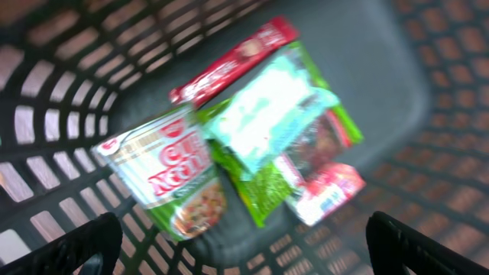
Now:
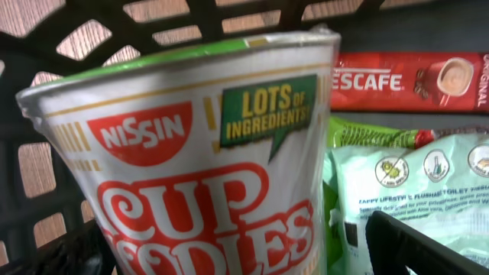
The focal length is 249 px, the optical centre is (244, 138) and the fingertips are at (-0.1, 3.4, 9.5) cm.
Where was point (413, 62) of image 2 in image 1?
[234, 52]
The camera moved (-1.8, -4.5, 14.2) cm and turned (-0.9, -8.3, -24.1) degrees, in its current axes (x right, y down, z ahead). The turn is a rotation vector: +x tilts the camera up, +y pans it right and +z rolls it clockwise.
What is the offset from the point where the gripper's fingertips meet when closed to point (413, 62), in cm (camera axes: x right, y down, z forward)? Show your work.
Same point in image 1: (234, 52)
Lens distortion: small
With the camera's turn undone = (234, 52) rotated by (0.9, 8.3, 24.1) degrees = (307, 57)
Parallax in x = 307 − 413 = -106 px
Pixels from centre = 307 − 244 = 63 px
Depth = (focal length × move right − pixels from centre × move ahead) ÷ parallax = (249 × (-1.8) − 63 × 14.2) ÷ (-106) = (-448.2 − 894.6) ÷ (-106) = -1342.8 ÷ (-106) = 12.7 cm
Right of the camera ≈ 8.8 cm
Down from the camera ≈ -3.9 cm
From the fingertips = (right, down, depth) − fingertips = (8.8, -3.9, 12.7) − (-0.1, 3.4, 9.5) = (8.9, -7.3, 3.2) cm
Between the fingers? no
